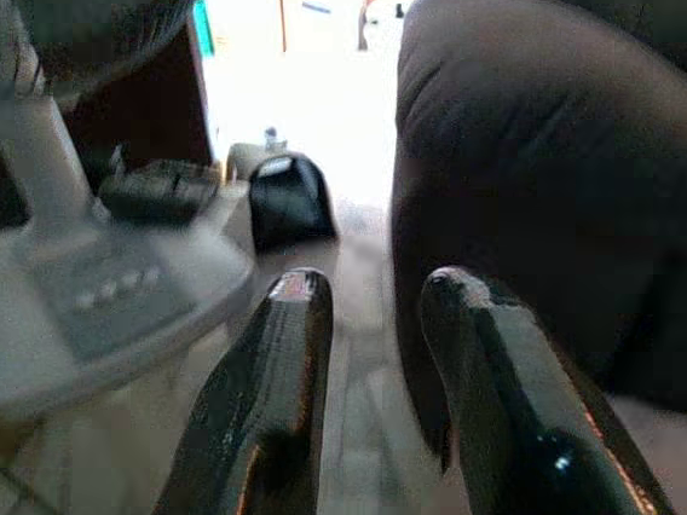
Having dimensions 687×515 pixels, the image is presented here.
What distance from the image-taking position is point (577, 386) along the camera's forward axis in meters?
0.062

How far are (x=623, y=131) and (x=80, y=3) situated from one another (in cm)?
33.5

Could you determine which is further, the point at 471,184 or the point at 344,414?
the point at 344,414

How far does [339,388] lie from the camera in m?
0.821

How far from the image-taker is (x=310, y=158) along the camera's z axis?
998mm

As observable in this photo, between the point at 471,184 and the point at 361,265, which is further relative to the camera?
the point at 361,265

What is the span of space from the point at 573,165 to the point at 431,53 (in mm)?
133

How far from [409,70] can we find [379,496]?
571 millimetres

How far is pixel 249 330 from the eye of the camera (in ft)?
0.242

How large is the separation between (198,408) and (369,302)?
893 millimetres

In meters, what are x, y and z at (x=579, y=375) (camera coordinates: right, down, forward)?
(0.032, 0.016, 0.064)

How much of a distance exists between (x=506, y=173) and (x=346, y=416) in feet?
1.869

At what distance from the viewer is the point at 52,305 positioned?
398mm

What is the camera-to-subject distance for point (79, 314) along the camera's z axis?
0.388 m

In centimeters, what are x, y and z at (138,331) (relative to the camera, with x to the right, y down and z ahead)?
(-16.1, 5.8, 38.5)

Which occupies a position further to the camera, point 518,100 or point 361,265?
point 361,265

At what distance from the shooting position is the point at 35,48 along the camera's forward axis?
0.273 metres

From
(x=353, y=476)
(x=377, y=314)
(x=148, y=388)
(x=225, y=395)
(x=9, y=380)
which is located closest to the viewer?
(x=225, y=395)

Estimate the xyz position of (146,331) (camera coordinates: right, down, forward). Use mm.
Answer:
(-155, 59, 387)

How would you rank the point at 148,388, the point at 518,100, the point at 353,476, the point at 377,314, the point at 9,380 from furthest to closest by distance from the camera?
the point at 377,314 > the point at 353,476 > the point at 148,388 > the point at 9,380 > the point at 518,100

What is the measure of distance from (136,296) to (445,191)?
264 mm

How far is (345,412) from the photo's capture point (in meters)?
0.788

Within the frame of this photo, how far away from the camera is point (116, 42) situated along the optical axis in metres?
0.302
